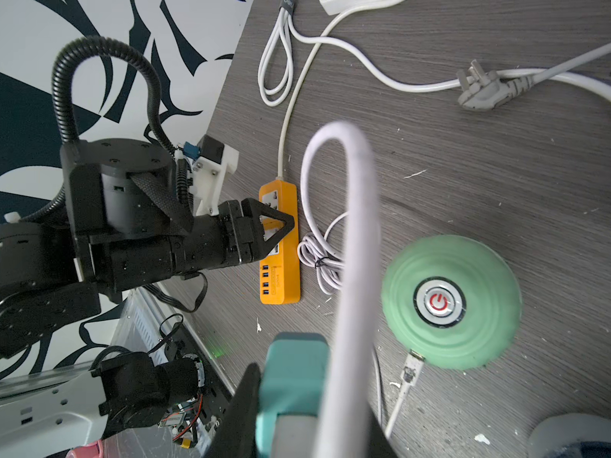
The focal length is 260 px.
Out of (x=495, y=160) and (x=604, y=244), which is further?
(x=495, y=160)

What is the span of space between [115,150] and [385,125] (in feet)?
0.905

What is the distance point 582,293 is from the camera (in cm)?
20.3

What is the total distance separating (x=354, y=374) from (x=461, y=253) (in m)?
0.126

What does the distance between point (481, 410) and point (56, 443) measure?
17.68 inches

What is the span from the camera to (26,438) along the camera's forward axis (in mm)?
263

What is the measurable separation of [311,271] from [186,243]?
16.6cm

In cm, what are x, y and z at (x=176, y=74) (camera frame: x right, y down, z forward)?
(-25.5, -28.3, 50.8)

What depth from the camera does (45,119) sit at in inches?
16.13

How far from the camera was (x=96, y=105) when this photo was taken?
445 millimetres

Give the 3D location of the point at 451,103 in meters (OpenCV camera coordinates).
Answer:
(0.156, -0.126, 0.276)

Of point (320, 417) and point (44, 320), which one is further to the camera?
point (44, 320)

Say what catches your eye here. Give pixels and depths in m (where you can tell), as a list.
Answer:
- grey plug [480,95]: 0.241 m
- thick white cord [360,238]
- thin white cable [411,369]
- teal charger block [293,376]

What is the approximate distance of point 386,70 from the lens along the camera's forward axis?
1.062 ft

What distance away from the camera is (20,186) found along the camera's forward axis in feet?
1.385

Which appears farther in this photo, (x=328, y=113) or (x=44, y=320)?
(x=328, y=113)

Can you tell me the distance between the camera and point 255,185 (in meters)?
0.434

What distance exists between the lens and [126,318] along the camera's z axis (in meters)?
0.633
